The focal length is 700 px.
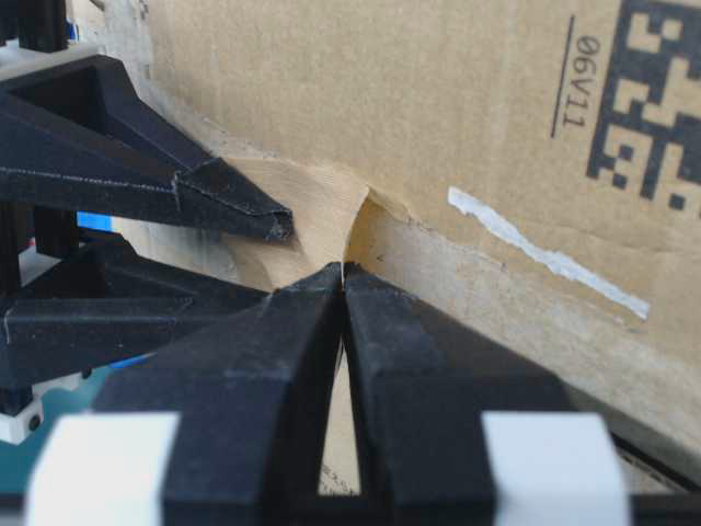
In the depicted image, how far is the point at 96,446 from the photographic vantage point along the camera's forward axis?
2.52 inches

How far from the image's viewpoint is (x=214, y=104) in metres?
0.187

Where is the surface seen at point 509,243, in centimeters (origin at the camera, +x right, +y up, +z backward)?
(3.1, 0.2, -12.5)

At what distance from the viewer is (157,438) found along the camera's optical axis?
65 mm

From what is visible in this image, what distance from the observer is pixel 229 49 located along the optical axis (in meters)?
0.172

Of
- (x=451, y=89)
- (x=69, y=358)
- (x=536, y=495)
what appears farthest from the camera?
(x=69, y=358)

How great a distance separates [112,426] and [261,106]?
4.61 inches

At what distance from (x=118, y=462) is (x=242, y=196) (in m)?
0.104

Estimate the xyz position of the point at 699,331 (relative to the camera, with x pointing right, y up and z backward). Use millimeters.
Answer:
(54, -11, -104)

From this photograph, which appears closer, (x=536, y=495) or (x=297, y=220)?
(x=536, y=495)

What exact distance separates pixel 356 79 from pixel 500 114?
0.036 metres

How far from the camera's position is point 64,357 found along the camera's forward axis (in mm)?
165

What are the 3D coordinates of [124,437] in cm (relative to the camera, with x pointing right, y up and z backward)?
(-2.0, -1.7, -6.5)

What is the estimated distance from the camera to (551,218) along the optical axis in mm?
116

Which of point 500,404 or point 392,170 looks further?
point 392,170

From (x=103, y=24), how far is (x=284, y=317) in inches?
6.08

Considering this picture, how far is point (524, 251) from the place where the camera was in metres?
0.123

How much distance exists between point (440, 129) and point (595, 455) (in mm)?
76

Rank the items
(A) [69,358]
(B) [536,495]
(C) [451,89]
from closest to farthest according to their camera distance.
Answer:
(B) [536,495] < (C) [451,89] < (A) [69,358]

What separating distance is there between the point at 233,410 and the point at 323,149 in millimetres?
97

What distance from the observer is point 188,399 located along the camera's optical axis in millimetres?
70

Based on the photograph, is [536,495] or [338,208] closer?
[536,495]

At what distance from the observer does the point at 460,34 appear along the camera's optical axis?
11.7 centimetres
